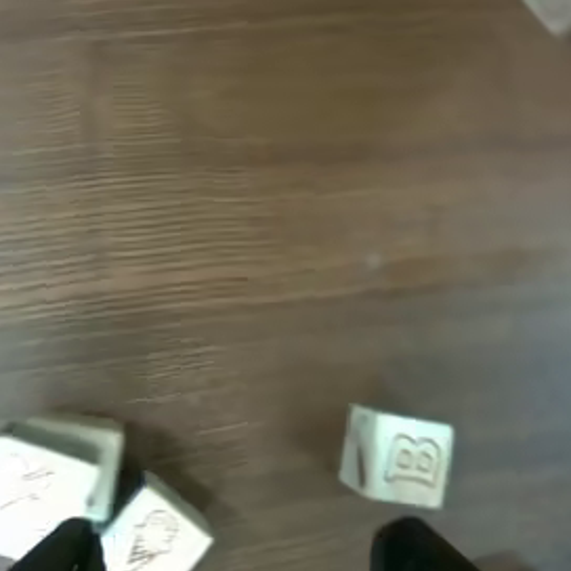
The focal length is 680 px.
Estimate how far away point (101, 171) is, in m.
0.25
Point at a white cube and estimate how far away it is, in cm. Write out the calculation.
Location: (399, 448)
Edges: (345, 448), (448, 469)
Apparent span = √((448 − 345)² + (469 − 448)²) = 105 px
Real span ≈ 3.9 cm
Distance from the camera = focal length × real span / apparent span = 680 × 3.9 / 105 = 25.3 cm
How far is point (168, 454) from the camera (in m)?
0.25
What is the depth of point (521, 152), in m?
0.28
